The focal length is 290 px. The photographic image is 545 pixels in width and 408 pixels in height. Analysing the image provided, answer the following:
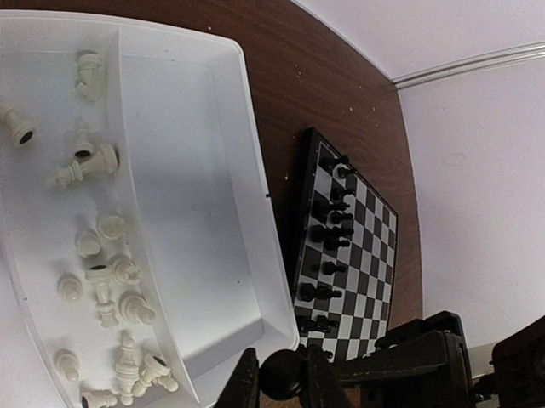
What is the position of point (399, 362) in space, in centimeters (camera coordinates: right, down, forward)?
(5.6, 7.0, 11.3)

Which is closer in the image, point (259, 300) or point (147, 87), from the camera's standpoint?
point (147, 87)

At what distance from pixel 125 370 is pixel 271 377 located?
5.13 inches

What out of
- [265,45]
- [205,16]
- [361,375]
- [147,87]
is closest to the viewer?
[361,375]

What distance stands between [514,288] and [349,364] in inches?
28.87

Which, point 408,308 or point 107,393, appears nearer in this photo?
point 107,393

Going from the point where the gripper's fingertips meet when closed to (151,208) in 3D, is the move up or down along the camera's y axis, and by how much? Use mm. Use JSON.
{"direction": "up", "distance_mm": 55}

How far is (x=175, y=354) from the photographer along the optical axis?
16.0cm

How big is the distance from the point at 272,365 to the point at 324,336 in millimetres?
246

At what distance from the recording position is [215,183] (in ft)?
0.76

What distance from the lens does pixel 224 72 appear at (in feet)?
0.73

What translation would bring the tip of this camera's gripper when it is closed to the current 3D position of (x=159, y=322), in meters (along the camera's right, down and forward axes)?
(-0.078, 0.018, 0.070)

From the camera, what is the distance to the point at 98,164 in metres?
0.15

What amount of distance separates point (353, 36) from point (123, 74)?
20.54 inches

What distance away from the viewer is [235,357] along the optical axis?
0.22 m

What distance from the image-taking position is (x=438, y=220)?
2.287ft

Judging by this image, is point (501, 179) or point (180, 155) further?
point (501, 179)

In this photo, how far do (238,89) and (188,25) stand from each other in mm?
93

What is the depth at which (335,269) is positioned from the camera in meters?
0.32

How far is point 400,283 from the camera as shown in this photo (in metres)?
0.54

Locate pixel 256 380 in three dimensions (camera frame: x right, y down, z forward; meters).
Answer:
(-0.007, 0.052, 0.078)

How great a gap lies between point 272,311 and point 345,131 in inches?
11.64

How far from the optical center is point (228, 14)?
0.26 meters

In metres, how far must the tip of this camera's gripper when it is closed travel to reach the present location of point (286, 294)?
0.13

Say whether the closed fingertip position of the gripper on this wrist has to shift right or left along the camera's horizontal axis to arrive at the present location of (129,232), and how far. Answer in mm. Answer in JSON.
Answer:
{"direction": "left", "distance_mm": 97}

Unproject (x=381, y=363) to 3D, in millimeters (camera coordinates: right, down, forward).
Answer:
(46, 69, 112)

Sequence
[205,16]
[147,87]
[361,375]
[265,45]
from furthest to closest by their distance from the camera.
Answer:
[265,45]
[205,16]
[147,87]
[361,375]
